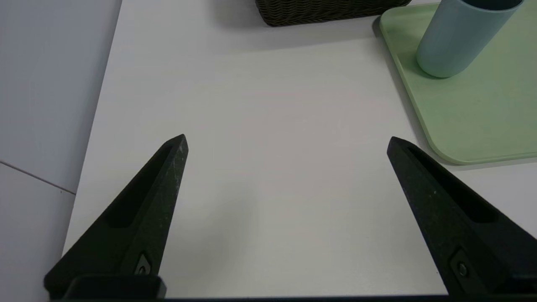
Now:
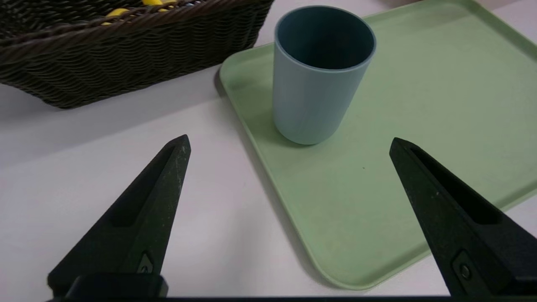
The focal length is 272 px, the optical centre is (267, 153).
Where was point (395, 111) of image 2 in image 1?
[520, 69]
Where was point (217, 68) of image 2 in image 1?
[376, 17]
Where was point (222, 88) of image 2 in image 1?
[379, 31]
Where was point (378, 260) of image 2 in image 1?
[476, 156]
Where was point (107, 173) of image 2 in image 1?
[297, 68]
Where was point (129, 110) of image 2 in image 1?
[312, 35]
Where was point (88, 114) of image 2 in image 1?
[286, 33]
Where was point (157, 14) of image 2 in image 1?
out of view
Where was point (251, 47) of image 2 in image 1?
[406, 5]
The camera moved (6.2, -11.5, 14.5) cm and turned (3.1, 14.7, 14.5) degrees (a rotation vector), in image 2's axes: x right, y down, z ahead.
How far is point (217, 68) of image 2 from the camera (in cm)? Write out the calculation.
Match in image 1: (376, 17)
Lens distortion: small
Corrected for the turn = (376, 17) rotated by (-3.1, -14.7, -14.5) degrees = (268, 28)
Disparity in x = 268 - 217 = 51 px
Pixels from centre = 268 - 267 = 1 px
Depth = (focal length * move right - pixels from centre * move ahead) / disparity = (272 * 6.2 - 1 * 14.5) / 51 = (1686.4 - 14.5) / 51 = 1671.9 / 51 = 32.8 cm
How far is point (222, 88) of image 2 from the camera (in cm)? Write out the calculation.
Match in image 1: (379, 31)
Lens distortion: small
Corrected for the turn = (379, 31) rotated by (-3.1, -14.7, -14.5) degrees = (274, 40)
Disparity in x = 274 - 222 = 52 px
Pixels from centre = 274 - 267 = 7 px
Depth = (focal length * move right - pixels from centre * move ahead) / disparity = (272 * 6.2 - 7 * 14.5) / 52 = (1686.4 - 101.5) / 52 = 1584.9 / 52 = 30.5 cm
